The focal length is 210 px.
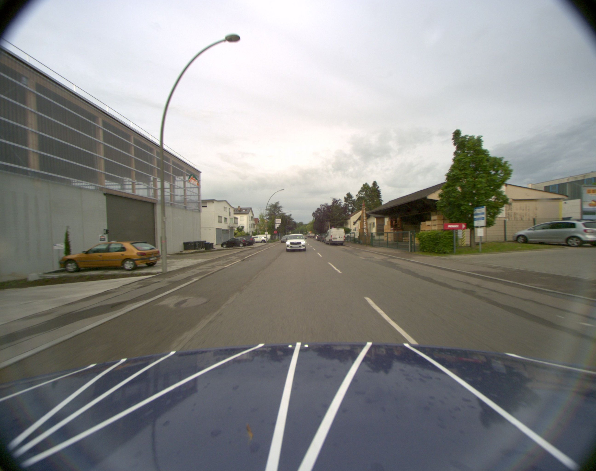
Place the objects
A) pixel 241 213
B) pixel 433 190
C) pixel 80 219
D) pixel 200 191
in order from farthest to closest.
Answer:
pixel 241 213 → pixel 200 191 → pixel 433 190 → pixel 80 219

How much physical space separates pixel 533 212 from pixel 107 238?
4027 cm

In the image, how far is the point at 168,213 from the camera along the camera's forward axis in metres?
25.9

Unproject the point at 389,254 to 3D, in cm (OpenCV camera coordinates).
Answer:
(786, 140, 1824)

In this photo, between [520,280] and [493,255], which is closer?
[520,280]

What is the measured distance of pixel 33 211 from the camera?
1259cm

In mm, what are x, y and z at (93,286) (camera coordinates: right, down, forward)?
(-7956, 1883, 8113)

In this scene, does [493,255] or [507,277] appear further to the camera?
[493,255]

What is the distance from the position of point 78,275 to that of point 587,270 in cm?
2151

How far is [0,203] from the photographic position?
11.2 meters

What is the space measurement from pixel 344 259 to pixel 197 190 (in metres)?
30.0

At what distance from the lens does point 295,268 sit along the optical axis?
1046 cm

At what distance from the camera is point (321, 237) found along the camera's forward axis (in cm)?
4578

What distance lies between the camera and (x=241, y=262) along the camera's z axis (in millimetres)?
13986

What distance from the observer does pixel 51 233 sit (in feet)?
44.2

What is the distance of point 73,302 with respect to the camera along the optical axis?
18.9ft

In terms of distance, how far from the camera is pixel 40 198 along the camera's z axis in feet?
42.4

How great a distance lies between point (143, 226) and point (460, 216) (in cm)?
2837

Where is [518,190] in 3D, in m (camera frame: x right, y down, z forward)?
(22.51, -4.85, 21.44)

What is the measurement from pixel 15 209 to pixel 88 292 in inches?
429

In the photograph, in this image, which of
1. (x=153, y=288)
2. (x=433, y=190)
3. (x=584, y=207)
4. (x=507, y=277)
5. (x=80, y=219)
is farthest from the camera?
(x=433, y=190)

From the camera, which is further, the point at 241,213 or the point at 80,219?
the point at 241,213

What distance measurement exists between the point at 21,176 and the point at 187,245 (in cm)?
1773
